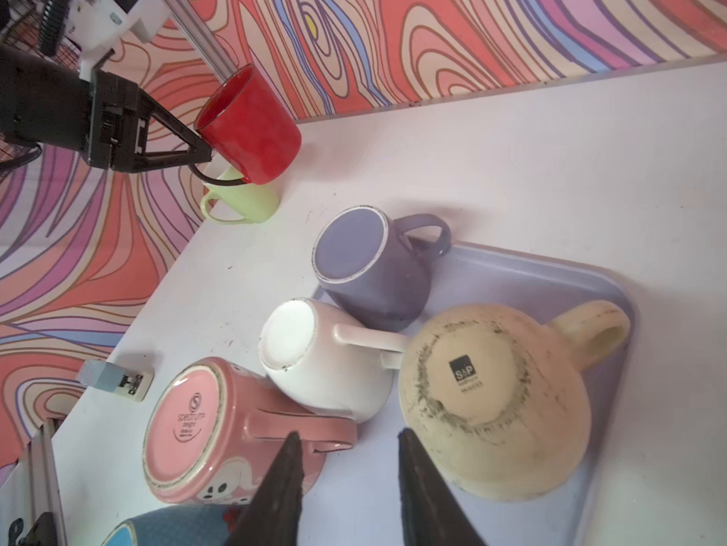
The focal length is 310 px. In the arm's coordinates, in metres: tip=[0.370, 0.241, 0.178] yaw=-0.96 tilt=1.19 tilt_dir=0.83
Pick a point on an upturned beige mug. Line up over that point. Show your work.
Upturned beige mug: at (492, 401)
Going straight down, the gripper lands at: (457, 488)
Gap right in the image ≈ 0.042 m
Gap up in the image ≈ 0.025 m
Image right, in the arm's axes = (cos(yaw), sin(yaw)) = (cos(-0.96), sin(-0.96)) = (0.574, -0.819)
Image up, in the arm's axes = (-sin(yaw), cos(yaw)) = (0.819, 0.574)
Move = gap right * image right + gap up * image up = 0.042 * (0.574, -0.819) + 0.025 * (0.819, 0.574) = (0.045, -0.020) m
Goal = tip + move = (0.370, 0.241) + (0.045, -0.020) = (0.415, 0.221) m
Distance to move = sqrt(0.045^2 + (-0.020)^2) = 0.049 m
Lined up before moving (within 0.02 m)? 0.049 >= 0.02, so no
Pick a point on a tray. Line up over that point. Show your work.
Tray: at (540, 279)
Going straight down, the gripper lands at: (457, 488)
Gap right in the image ≈ 0.097 m
Gap up in the image ≈ 0.128 m
Image right, in the arm's axes = (cos(yaw), sin(yaw)) = (cos(-0.96), sin(-0.96)) = (0.574, -0.819)
Image up, in the arm's axes = (-sin(yaw), cos(yaw)) = (0.819, 0.574)
Move = gap right * image right + gap up * image up = 0.097 * (0.574, -0.819) + 0.128 * (0.819, 0.574) = (0.161, -0.006) m
Goal = tip + move = (0.370, 0.241) + (0.161, -0.006) = (0.531, 0.235) m
Distance to move = sqrt(0.161^2 + (-0.006)^2) = 0.161 m
Lined up before moving (within 0.02 m)? 0.161 >= 0.02, so no
